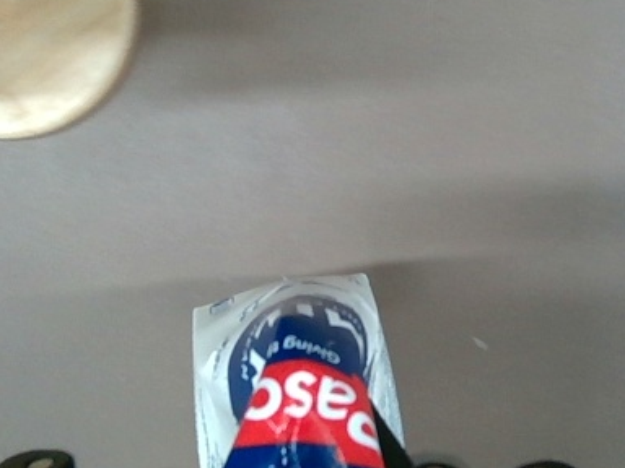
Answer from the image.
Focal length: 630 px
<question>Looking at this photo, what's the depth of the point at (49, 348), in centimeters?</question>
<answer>Around 33.4 centimetres.</answer>
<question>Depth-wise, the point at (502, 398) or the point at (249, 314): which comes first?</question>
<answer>The point at (249, 314) is in front.</answer>
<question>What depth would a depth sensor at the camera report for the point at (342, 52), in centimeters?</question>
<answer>It's about 30.5 centimetres away.</answer>
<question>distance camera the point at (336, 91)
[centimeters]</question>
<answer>About 30.7 centimetres.</answer>
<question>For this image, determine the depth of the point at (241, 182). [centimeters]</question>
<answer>The point at (241, 182) sits about 31.6 centimetres away.</answer>
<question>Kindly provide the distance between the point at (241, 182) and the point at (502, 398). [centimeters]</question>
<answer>Roughly 17.1 centimetres.</answer>
